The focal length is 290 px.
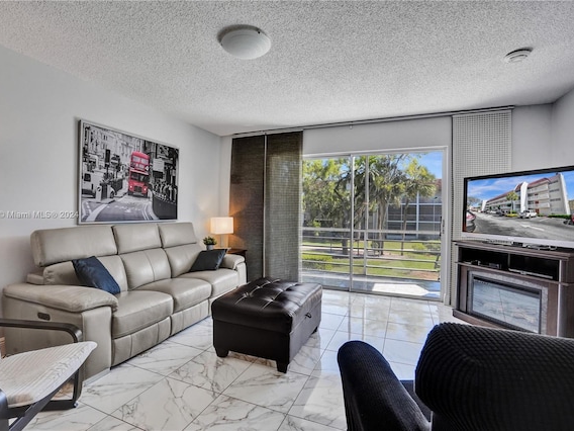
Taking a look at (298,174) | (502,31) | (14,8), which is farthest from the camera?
(298,174)

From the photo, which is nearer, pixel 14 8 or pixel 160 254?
pixel 14 8

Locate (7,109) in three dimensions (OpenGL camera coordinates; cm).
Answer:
(-229, 86, -226)

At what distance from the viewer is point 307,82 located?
290 centimetres

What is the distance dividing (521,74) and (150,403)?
13.2ft

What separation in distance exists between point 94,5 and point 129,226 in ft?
6.92

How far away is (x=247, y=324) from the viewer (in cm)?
223

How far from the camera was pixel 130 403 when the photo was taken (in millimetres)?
1754

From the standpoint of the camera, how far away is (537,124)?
3611mm

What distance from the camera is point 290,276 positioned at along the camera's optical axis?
461 cm

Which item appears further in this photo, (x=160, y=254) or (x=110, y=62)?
(x=160, y=254)

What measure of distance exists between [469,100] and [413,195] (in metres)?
1.36

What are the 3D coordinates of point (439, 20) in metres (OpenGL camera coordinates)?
(1.01, 1.29, -1.98)

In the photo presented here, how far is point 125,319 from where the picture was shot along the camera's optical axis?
2122 millimetres

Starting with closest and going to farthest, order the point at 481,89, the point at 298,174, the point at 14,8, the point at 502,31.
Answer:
the point at 14,8, the point at 502,31, the point at 481,89, the point at 298,174

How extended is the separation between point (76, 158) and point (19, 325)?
1.78 m

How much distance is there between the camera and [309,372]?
218cm

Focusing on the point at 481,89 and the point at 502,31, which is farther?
the point at 481,89

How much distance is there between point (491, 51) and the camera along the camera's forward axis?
7.73 feet

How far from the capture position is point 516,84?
9.83 ft

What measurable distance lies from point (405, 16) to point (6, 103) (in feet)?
10.2

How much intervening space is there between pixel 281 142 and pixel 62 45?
300 cm

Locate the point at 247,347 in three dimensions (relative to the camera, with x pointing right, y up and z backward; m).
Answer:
(-0.32, -1.04, -2.27)
